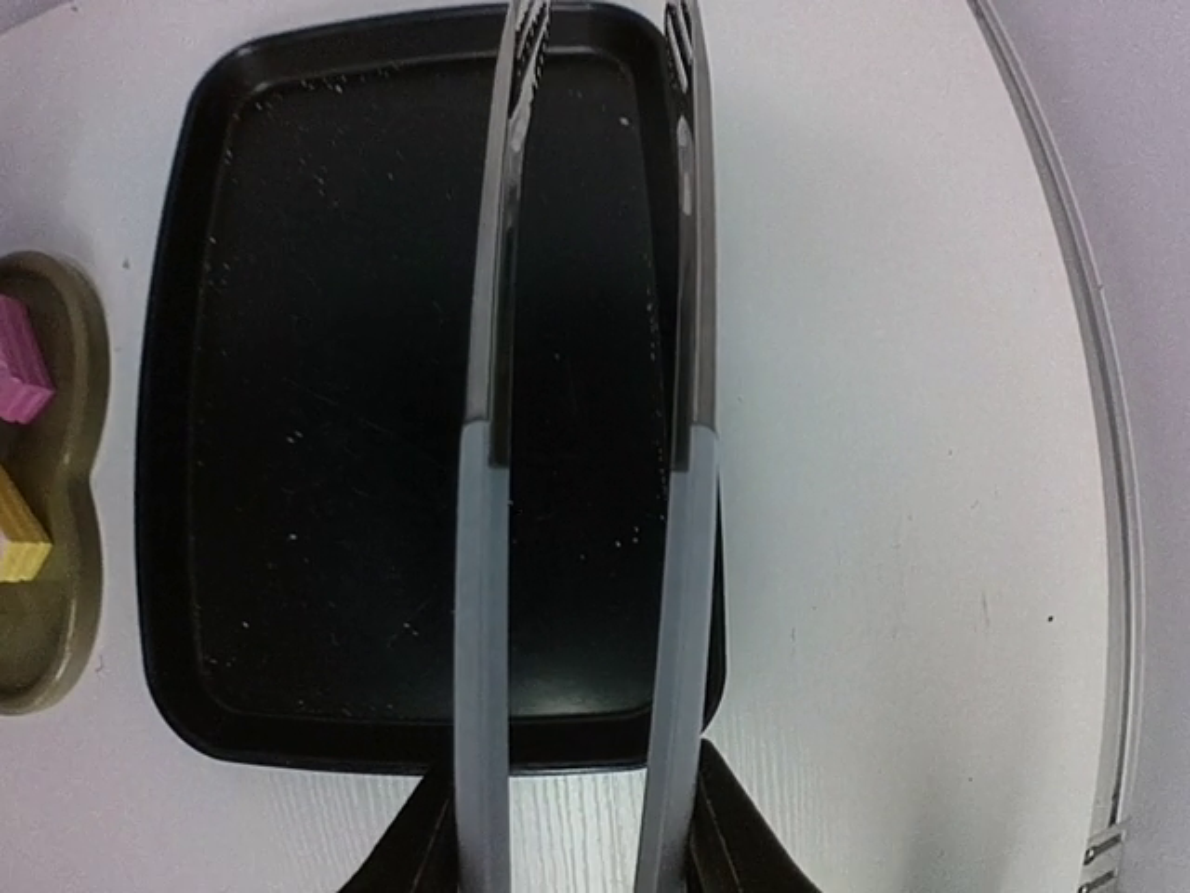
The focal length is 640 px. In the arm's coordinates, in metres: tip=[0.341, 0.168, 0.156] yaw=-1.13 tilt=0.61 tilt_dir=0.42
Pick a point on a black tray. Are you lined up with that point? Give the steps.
Black tray: pixel (304, 371)
Going straight down, the gripper lands at: (572, 634)
Error right in the picture ≈ -0.115 m
Error up in the picture ≈ 0.110 m
Picture right, in the arm's axes = (cos(yaw), sin(yaw)) = (cos(-1.13), sin(-1.13)) = (0.427, -0.904)
Picture up, in the arm's axes = (-sin(yaw), cos(yaw)) = (0.904, 0.427)
Move = error right × picture right + error up × picture up = -0.115 × (0.427, -0.904) + 0.110 × (0.904, 0.427) = (0.050, 0.151) m
Target = tip + move = (0.341, 0.168) + (0.050, 0.151) = (0.391, 0.319) m
Distance to move = √(0.050² + 0.151²) = 0.159 m
Lined up (within 0.02 m)? 0.159 ≥ 0.02, so no
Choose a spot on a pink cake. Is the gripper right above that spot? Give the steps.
Pink cake: pixel (26, 389)
Going straight down, the gripper lands at: (572, 634)
Error right in the picture ≈ -0.268 m
Error up in the picture ≈ 0.103 m
Picture right, in the arm's axes = (cos(yaw), sin(yaw)) = (cos(-1.13), sin(-1.13)) = (0.427, -0.904)
Picture up, in the arm's axes = (-sin(yaw), cos(yaw)) = (0.904, 0.427)
Move = error right × picture right + error up × picture up = -0.268 × (0.427, -0.904) + 0.103 × (0.904, 0.427) = (-0.021, 0.286) m
Target = tip + move = (0.341, 0.168) + (-0.021, 0.286) = (0.320, 0.454) m
Distance to move = √((-0.021)² + 0.286²) = 0.287 m
Lined up (within 0.02 m)? 0.287 ≥ 0.02, so no
